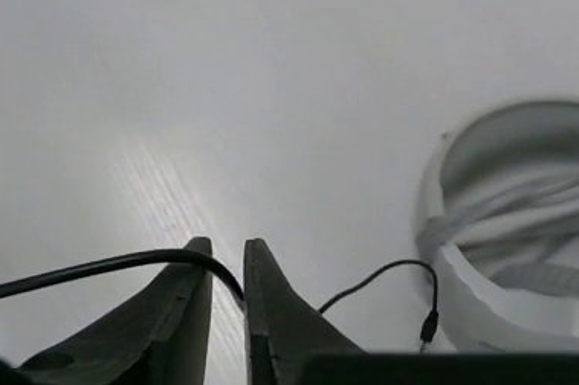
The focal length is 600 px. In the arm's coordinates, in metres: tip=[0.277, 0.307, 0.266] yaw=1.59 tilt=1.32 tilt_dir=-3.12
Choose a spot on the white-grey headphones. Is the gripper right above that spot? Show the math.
White-grey headphones: pixel (533, 307)
Spot straight below the gripper: (254, 378)
Offset right in the image ~ 0.148 m
Offset up in the image ~ 0.025 m
Image right, in the arm's axes = (cos(yaw), sin(yaw)) = (cos(1.59), sin(1.59)) = (-0.019, 1.000)
Image up, in the arm's axes = (-sin(yaw), cos(yaw)) = (-1.000, -0.019)
Move = offset right * image right + offset up * image up = 0.148 * (-0.019, 1.000) + 0.025 * (-1.000, -0.019) = (-0.028, 0.148) m
Goal = tip + move = (0.277, 0.307) + (-0.028, 0.148) = (0.249, 0.455) m
Length of the move = sqrt((-0.028)**2 + 0.148**2) = 0.151 m
Lined up (within 0.02 m)? 0.151 >= 0.02, so no
